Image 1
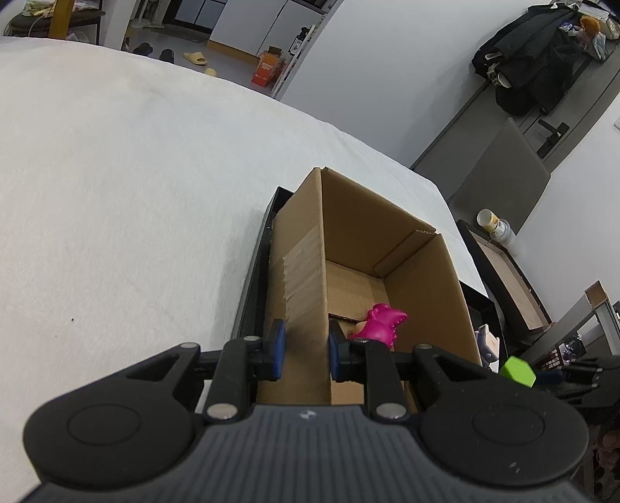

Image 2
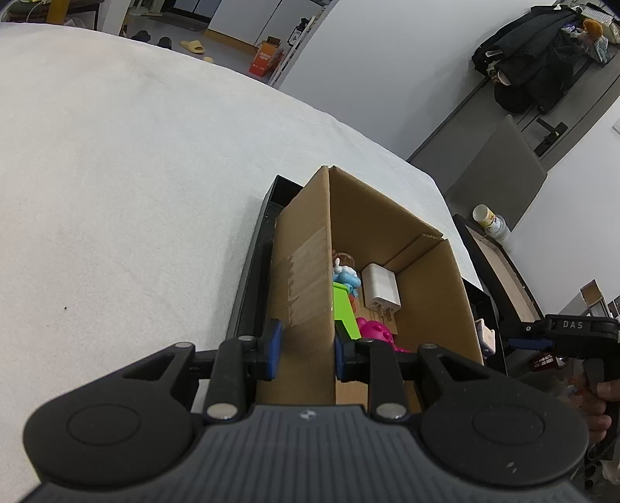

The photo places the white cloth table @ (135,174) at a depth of 24 centimetres.
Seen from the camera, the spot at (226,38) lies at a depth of 194 centimetres.
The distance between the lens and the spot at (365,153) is 59 centimetres.
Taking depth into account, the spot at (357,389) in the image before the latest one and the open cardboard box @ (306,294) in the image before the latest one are 11 centimetres apart.
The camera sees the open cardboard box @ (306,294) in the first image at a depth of 16 centimetres.
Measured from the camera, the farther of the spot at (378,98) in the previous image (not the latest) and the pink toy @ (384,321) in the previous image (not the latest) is the spot at (378,98) in the previous image (not the latest).
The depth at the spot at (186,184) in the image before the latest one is 29 centimetres.
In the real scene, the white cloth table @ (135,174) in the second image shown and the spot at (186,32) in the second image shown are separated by 260 centimetres, point to point.
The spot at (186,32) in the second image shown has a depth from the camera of 177 centimetres.
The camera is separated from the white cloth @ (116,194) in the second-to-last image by 24 centimetres.
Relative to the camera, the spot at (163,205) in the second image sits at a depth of 24 centimetres.
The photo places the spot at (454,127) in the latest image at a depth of 139 centimetres.
